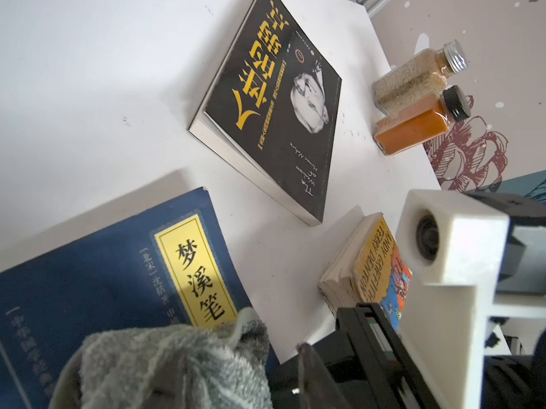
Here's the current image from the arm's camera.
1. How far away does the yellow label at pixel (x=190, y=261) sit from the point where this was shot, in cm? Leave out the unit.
17
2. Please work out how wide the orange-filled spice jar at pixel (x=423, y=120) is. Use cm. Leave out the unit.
5
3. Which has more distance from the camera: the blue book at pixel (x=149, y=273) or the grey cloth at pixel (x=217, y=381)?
blue book
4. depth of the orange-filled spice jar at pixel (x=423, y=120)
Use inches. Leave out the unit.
14
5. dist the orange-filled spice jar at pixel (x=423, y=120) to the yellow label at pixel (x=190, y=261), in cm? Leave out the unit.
36
